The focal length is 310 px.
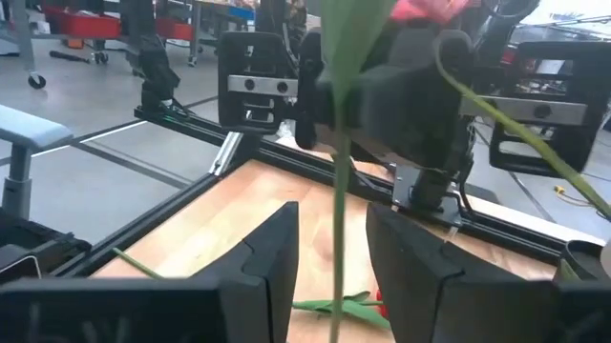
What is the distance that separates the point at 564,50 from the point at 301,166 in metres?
0.487

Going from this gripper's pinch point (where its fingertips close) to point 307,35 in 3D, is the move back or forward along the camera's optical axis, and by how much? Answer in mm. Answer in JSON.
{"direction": "forward", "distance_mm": 58}

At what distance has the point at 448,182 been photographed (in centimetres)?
54.6

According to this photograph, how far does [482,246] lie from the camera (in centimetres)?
52.1

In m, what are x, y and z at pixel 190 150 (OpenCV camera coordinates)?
(-0.846, -0.151, 2.302)

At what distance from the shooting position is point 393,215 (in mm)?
95

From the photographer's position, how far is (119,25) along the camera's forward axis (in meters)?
3.373

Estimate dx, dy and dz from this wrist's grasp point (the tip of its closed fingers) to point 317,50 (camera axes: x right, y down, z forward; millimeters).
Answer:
(-4, -82, 54)

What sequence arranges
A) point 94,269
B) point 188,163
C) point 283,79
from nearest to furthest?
1. point 283,79
2. point 94,269
3. point 188,163

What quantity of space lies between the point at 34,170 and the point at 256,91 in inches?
83.86

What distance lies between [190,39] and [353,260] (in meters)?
4.336

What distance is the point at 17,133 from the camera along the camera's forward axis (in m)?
0.614

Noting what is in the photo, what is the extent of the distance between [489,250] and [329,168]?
311 mm

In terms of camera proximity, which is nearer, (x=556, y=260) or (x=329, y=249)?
(x=329, y=249)

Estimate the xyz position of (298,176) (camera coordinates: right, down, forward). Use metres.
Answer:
(-0.012, 0.012, 0.599)

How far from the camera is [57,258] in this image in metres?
0.290

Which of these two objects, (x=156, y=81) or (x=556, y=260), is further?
(x=156, y=81)

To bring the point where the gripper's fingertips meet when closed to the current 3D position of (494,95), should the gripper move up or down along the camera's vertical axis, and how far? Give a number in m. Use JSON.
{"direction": "up", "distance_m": 0.053}

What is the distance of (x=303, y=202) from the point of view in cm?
52.4

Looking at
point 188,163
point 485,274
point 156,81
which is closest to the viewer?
point 485,274

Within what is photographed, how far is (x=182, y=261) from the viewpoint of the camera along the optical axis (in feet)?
1.164

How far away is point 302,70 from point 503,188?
11.057 ft

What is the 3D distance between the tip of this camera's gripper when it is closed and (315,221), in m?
0.377

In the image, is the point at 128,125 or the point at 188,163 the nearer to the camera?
the point at 188,163

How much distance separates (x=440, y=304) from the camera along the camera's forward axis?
0.063m

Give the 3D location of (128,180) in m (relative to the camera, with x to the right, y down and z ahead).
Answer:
(-1.032, 0.060, 1.811)

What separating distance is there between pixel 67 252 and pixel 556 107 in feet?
1.307
